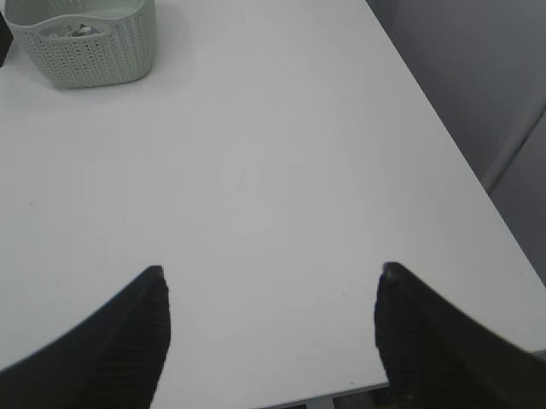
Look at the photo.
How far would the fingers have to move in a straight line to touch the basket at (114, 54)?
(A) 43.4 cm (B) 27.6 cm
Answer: A
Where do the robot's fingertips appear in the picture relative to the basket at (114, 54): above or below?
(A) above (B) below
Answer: B
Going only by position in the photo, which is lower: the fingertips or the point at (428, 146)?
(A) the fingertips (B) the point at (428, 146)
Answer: A
